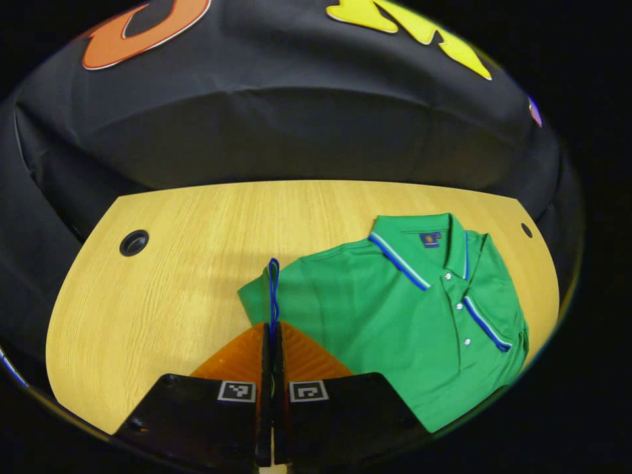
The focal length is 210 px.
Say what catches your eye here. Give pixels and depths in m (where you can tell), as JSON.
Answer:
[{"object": "collar", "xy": [422, 253], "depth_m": 0.246}, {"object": "folded cuff", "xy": [485, 324]}, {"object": "tabletop", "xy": [185, 272], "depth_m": 0.203}]

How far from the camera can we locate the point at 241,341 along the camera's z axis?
0.348 feet

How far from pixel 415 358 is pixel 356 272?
0.411 feet

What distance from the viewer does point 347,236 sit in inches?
10.47

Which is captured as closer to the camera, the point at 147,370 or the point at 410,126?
the point at 147,370

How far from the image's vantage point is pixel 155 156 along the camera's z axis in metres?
0.256

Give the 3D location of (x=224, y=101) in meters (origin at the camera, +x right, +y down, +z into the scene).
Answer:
(-0.115, -0.218, 0.217)

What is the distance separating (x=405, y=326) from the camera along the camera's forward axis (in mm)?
183

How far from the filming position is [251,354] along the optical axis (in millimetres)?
93

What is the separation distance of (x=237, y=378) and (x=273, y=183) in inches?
12.73

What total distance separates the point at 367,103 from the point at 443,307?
317 millimetres

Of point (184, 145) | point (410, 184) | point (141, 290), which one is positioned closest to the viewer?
point (141, 290)

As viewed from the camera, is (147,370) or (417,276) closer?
(147,370)

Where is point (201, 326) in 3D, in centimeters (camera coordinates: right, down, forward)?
(-10.5, 9.9, 16.2)

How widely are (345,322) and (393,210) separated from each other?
0.208 meters

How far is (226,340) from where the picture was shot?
0.514ft

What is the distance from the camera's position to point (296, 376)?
0.076 metres

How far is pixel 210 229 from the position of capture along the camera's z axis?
254 mm
